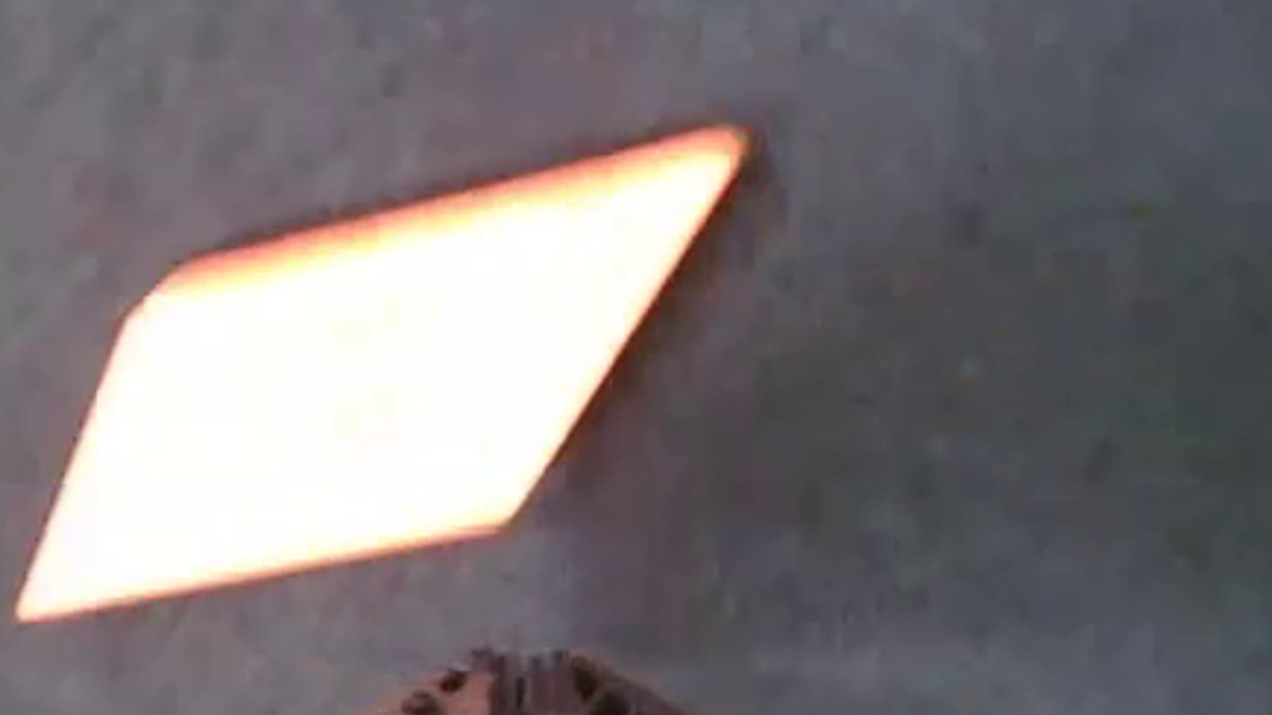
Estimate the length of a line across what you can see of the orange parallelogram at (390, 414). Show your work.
True span ~ 3.1 cm
Opposite edges: (341, 223), (424, 544)
Apparent span = sqrt((424 - 341)**2 + (544 - 223)**2) = 332 px
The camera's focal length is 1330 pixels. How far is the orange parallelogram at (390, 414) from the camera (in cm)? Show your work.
Depth = focal length * true span / apparent span = 1330 * 3.1 / 332 = 12.4 cm
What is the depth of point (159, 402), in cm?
11.9
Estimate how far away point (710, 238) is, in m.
0.106
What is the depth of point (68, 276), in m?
0.112
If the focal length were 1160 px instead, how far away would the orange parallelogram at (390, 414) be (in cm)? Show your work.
Depth = focal length * true span / apparent span = 1160 * 3.1 / 332 = 10.8 cm
